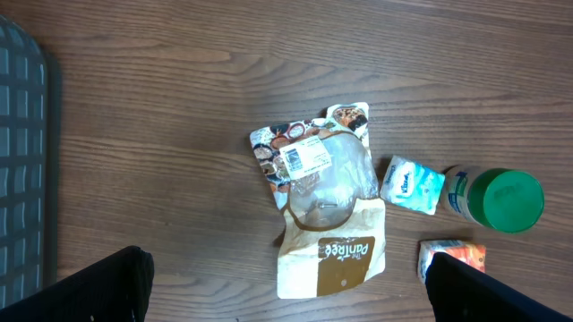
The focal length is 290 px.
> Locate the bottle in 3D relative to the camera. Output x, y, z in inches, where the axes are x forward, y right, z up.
(11.5, 8.4, -1.4)
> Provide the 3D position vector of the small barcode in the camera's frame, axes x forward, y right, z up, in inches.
(12.3, 0.2, 0.2)
